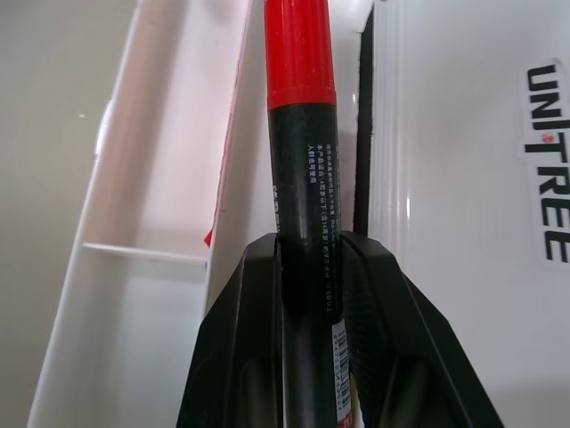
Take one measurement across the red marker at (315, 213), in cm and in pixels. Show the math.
Physical size ~ 1.7 cm
Opposite edges: (275, 215), (339, 212)
Size in pixels = sqrt((339 - 275)**2 + (215 - 212)**2) = 64 px
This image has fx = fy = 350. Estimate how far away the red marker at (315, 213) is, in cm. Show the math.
Distance from the camera = focal length * physical size / size in pixels = 350 * 1.7 / 64 = 9.3 cm
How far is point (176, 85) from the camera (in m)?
0.132
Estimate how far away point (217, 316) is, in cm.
6.7
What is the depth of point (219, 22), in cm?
13.8
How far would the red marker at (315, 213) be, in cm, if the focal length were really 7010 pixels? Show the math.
Distance from the camera = focal length * physical size / size in pixels = 7010 * 1.7 / 64 = 186.2 cm
